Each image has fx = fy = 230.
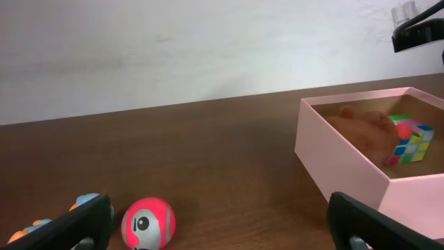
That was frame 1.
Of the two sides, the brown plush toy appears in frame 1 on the right.
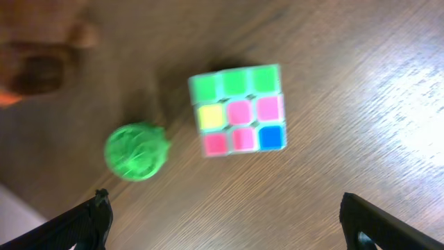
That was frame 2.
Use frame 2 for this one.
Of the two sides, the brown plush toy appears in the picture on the left.
